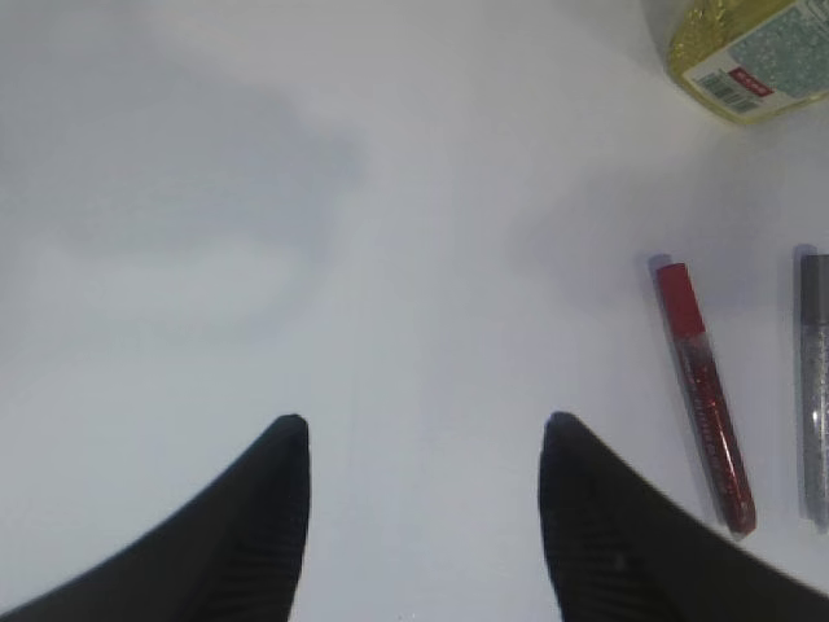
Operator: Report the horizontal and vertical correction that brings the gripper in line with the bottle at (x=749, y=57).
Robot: Roughly 12.8 cm right and 6.7 cm up.
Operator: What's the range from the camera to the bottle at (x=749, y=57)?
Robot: Somewhere near 25.2 cm.
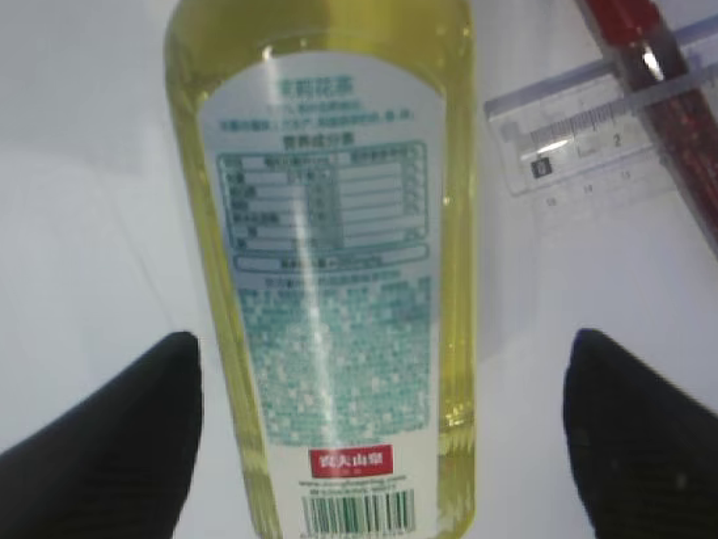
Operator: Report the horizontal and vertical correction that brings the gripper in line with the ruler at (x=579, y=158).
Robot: Roughly 5.2 cm right and 2.2 cm up.
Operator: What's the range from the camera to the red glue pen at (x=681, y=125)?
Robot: Somewhere near 16.7 cm.
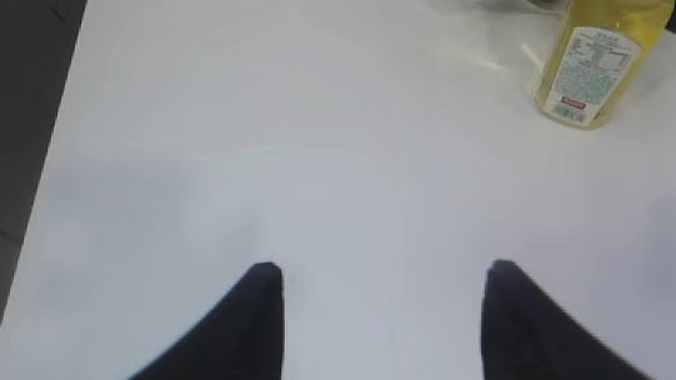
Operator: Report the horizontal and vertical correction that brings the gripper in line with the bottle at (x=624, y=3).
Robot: Roughly 14.7 cm right and 1.8 cm up.
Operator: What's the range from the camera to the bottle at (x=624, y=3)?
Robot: Somewhere near 36.8 cm.
